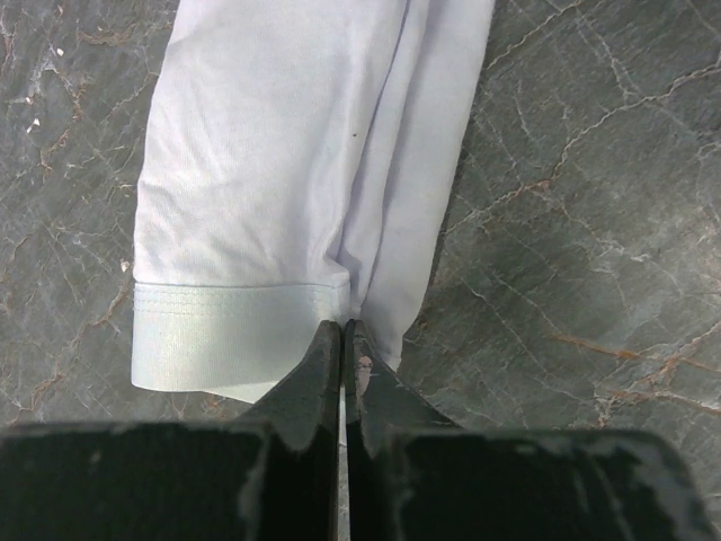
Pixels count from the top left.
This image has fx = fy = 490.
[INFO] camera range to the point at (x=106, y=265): 196 mm
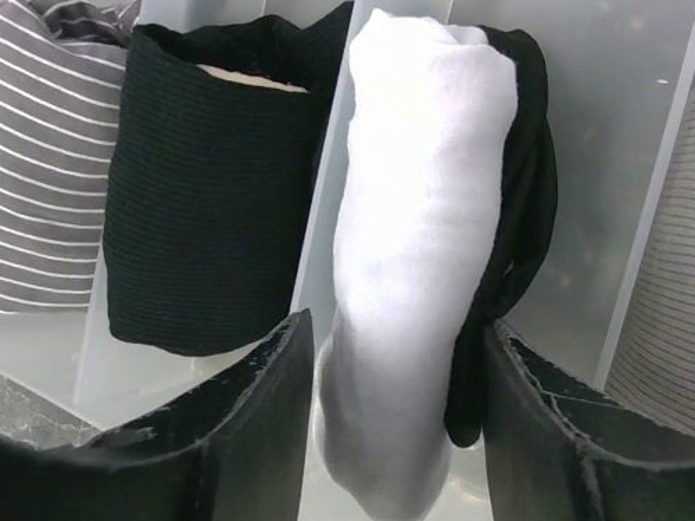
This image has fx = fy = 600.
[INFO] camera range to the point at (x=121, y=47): 196 mm
